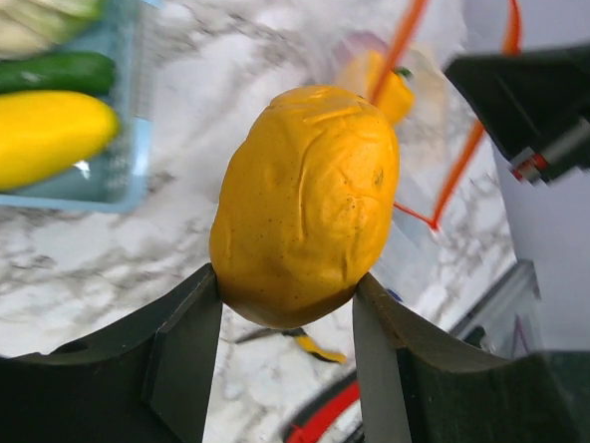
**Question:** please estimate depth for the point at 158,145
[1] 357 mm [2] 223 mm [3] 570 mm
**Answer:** 1

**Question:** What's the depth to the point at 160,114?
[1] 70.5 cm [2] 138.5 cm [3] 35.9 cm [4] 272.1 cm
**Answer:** 3

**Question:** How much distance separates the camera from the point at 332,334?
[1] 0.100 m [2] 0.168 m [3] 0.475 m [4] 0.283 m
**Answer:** 3

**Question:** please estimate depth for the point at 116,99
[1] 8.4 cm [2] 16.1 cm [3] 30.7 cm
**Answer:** 3

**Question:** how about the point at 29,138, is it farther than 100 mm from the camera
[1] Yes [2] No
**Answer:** 1

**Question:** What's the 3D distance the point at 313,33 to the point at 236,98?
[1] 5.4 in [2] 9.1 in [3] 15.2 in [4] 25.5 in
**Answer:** 1

